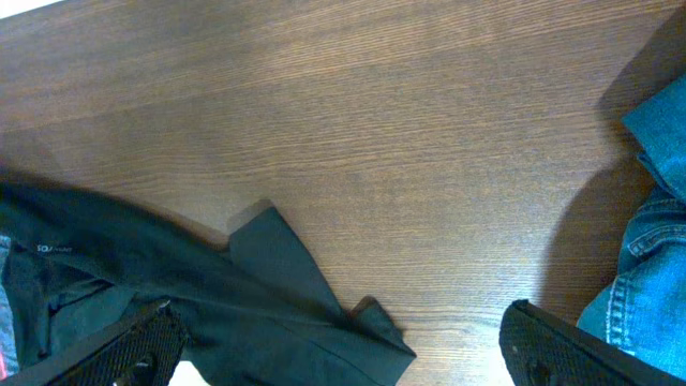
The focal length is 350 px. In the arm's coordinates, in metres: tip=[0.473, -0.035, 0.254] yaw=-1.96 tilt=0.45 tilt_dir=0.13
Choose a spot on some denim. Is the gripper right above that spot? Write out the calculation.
Denim: pixel (635, 315)
Going straight down, the gripper lands at: (401, 216)
Offset right in the picture ≈ 0.173 m
Offset up in the picture ≈ -0.060 m
Picture right, in the arm's axes = (cos(yaw), sin(yaw)) = (cos(-1.96), sin(-1.96)) = (-0.379, -0.925)
Picture up, in the arm's axes = (-sin(yaw), cos(yaw)) = (0.925, -0.379)
Move = offset right × picture right + offset up × picture up = 0.173 × (-0.379, -0.925) + (-0.060) × (0.925, -0.379) = (-0.121, -0.137) m
Goal = tip + move = (0.473, -0.035) + (-0.121, -0.137) = (0.352, -0.172) m
Length of the move = √((-0.121)² + (-0.137)²) = 0.183 m
Lined up (within 0.02 m)? 0.183 ≥ 0.02, so no
